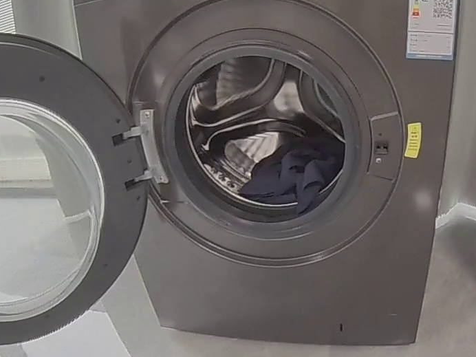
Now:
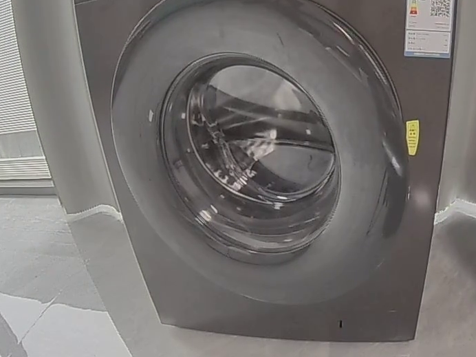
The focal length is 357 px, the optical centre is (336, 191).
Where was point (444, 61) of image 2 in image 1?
[447, 63]
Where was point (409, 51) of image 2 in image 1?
[411, 53]
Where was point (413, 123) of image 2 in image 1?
[415, 126]
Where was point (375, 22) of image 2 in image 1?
[376, 23]
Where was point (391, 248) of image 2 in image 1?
[392, 251]
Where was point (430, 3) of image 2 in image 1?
[432, 5]
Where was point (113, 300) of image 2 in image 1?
[113, 302]
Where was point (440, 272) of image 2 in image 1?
[441, 274]
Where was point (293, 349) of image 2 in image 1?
[293, 352]
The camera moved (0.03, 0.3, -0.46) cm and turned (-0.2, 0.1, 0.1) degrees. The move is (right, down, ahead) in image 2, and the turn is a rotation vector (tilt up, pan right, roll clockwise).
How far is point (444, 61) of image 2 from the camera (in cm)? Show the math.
In image 1: (447, 63)
Lens distortion: too large to triangulate
Depth by eye ≈ 47.7 cm
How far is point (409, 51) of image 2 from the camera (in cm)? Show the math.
In image 1: (411, 53)
Lens distortion: too large to triangulate
Depth by eye ≈ 47.4 cm
